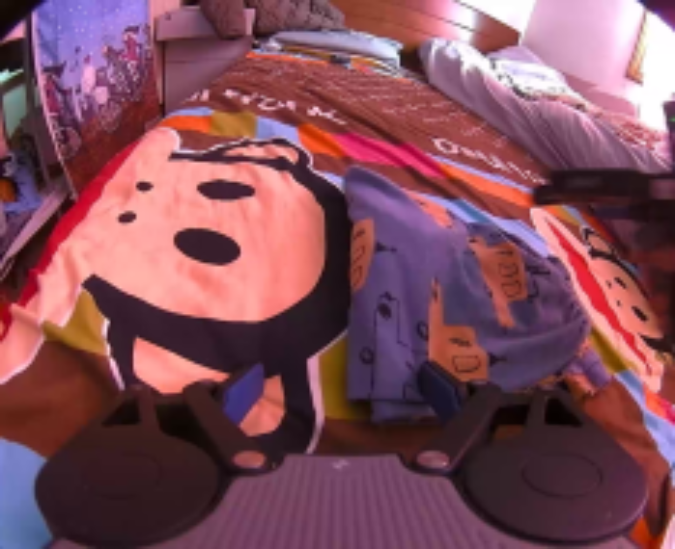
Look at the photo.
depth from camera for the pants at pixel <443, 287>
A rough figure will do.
19 centimeters
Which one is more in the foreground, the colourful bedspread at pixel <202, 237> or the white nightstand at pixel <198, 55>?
the colourful bedspread
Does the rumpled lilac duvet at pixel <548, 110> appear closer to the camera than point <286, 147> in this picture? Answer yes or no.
no
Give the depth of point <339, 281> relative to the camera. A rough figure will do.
21 centimeters
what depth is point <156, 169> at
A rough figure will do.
23 centimeters
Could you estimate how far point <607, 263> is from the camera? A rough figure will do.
40 centimeters
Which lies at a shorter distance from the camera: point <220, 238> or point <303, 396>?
point <303, 396>
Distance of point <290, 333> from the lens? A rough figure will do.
17 centimeters
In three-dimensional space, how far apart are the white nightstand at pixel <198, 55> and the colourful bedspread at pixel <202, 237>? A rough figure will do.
134 centimeters
